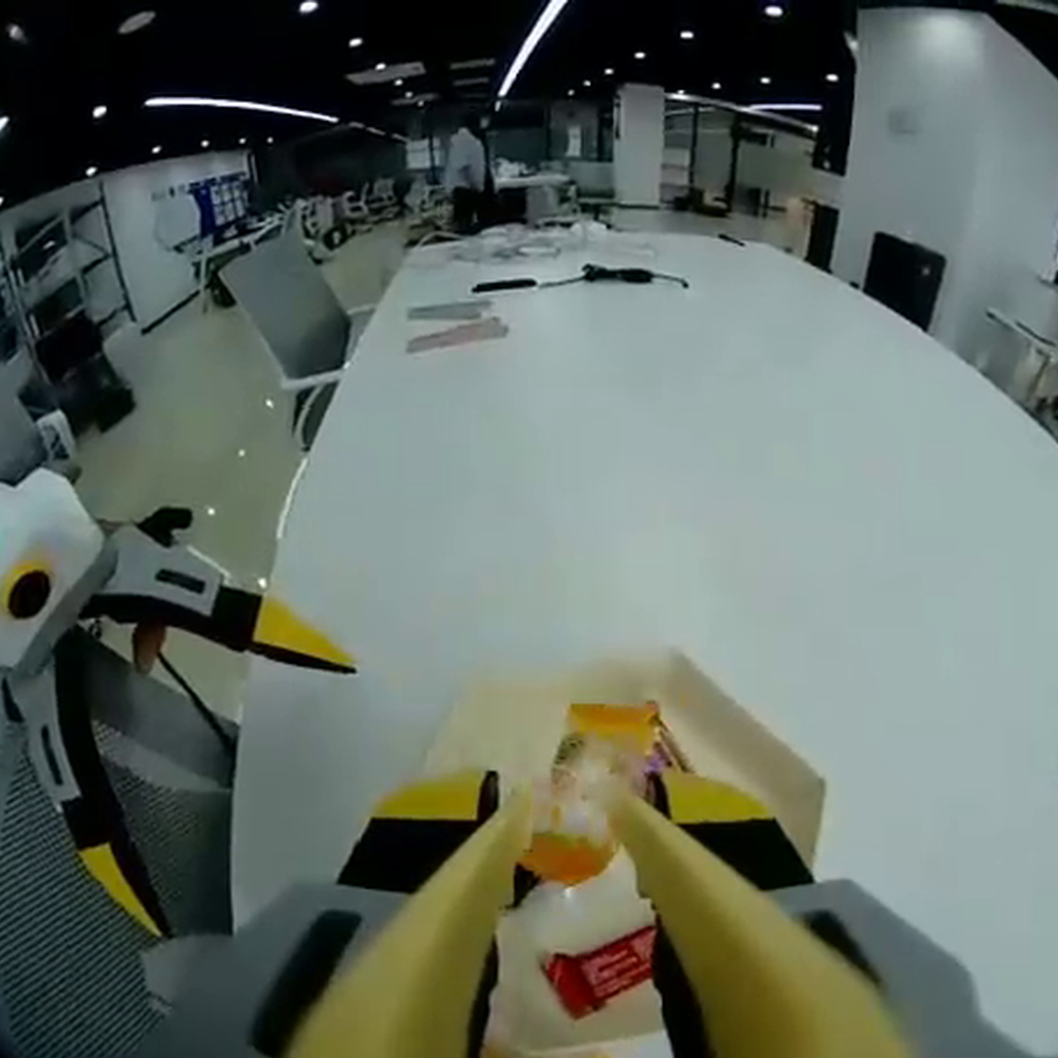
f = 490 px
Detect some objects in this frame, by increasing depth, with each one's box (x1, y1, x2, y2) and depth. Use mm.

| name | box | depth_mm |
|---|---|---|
| red candy packet | [542, 924, 655, 1019] | 161 |
| gray mesh chair | [222, 229, 354, 449] | 969 |

